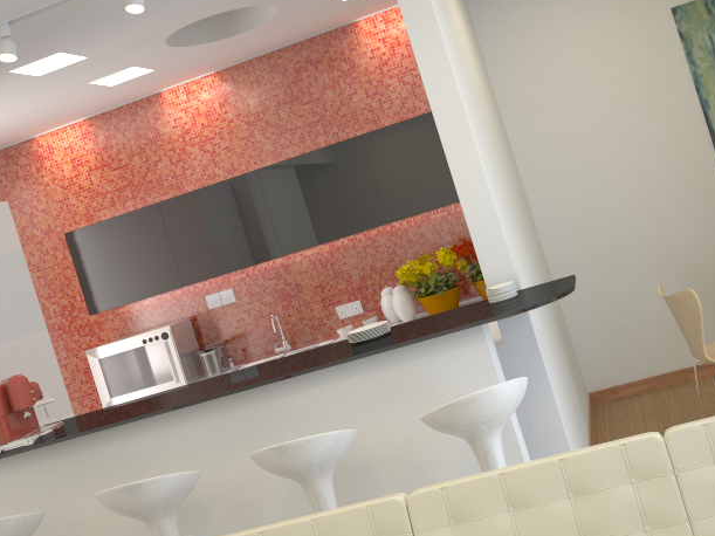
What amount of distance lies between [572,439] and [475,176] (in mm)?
1449

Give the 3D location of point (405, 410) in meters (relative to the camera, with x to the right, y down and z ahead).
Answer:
(0.21, 0.63, 4.60)

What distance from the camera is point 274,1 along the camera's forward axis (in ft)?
20.5

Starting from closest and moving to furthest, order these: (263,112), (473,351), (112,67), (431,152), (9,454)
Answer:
(473,351) < (9,454) < (112,67) < (431,152) < (263,112)

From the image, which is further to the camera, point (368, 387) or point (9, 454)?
point (9, 454)

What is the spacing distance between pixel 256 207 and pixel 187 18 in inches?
73.4

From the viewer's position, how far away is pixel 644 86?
720 centimetres

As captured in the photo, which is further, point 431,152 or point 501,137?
point 431,152

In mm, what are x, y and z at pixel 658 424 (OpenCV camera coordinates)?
(1885, 977, 6552)

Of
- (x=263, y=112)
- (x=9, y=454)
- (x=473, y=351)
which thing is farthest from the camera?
(x=263, y=112)

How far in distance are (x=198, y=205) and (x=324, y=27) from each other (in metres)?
1.60

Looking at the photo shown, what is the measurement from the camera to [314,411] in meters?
4.69

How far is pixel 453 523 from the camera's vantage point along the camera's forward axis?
10.3 ft

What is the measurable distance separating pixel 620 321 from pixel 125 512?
13.8 feet

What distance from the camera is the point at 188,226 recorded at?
766 cm

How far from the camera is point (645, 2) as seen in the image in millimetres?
7135

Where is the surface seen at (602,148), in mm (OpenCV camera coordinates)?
(1727, -848, 7306)

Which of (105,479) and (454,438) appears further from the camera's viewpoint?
(105,479)

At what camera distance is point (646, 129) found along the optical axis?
7227 millimetres

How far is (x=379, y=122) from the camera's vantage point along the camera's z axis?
300 inches

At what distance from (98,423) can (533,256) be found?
2810 mm

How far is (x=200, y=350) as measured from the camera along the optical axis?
7805 mm

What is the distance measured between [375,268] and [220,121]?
1.64m
